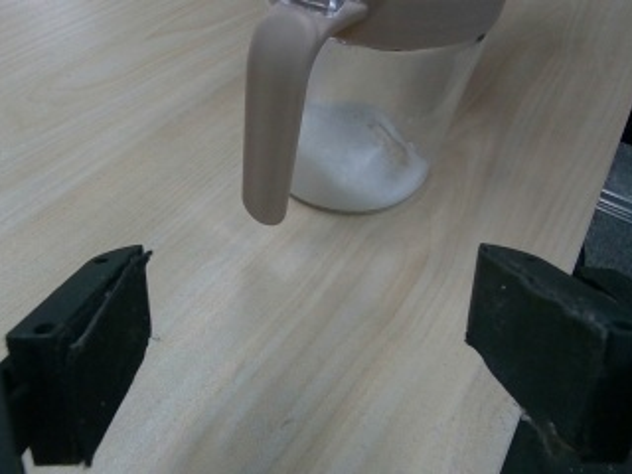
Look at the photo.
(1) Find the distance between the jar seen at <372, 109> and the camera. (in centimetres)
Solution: 15.1 cm.
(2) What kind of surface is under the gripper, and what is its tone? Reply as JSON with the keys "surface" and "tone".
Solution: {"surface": "wood-grain tabletop", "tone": "light"}
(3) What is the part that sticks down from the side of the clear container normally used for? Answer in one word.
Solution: Holding
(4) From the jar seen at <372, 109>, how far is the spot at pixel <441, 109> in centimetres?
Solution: 3.1 cm.
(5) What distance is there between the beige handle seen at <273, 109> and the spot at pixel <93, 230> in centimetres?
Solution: 9.6 cm.
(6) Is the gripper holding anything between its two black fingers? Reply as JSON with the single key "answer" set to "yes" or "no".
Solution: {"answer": "no"}
